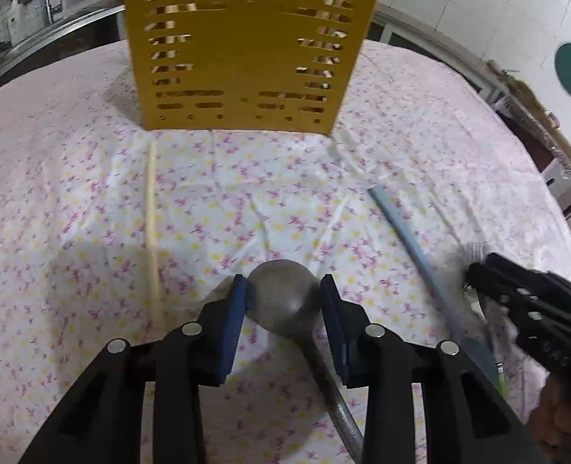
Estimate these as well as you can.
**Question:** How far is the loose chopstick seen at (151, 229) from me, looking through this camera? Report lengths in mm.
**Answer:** 131

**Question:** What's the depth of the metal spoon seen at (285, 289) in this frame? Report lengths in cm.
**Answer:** 11.6

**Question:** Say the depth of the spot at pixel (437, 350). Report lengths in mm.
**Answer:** 69

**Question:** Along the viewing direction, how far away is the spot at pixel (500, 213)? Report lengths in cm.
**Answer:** 19.6

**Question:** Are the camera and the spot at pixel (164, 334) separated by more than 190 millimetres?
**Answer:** no

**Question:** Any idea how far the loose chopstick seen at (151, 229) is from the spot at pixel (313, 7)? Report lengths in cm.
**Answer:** 16.0

